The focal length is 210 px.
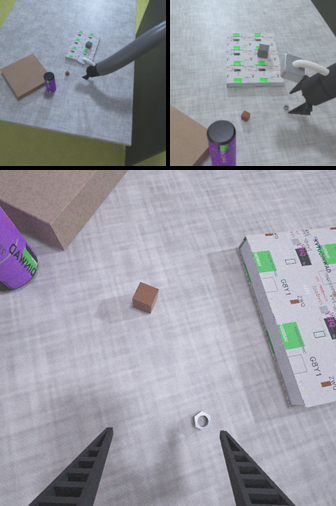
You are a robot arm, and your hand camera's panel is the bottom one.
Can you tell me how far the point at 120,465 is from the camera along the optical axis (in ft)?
0.510

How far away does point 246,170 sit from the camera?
10.13 inches

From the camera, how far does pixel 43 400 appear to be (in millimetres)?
161

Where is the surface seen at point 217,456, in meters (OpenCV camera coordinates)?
(0.039, 0.094, 0.165)

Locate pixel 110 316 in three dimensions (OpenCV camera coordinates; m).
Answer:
(-0.052, -0.019, 0.186)

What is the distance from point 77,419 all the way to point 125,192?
0.236m

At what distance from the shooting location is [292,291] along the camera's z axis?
0.635ft

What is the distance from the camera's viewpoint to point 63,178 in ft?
0.596

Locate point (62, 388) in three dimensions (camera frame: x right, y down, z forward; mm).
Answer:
(-86, 41, 165)

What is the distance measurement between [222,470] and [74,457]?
0.375 ft

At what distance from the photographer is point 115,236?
0.210 metres

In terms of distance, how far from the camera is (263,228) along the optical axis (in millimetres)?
235

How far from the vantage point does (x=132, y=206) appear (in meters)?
0.223

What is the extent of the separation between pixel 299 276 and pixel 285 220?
89mm

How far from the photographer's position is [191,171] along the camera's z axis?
246 mm
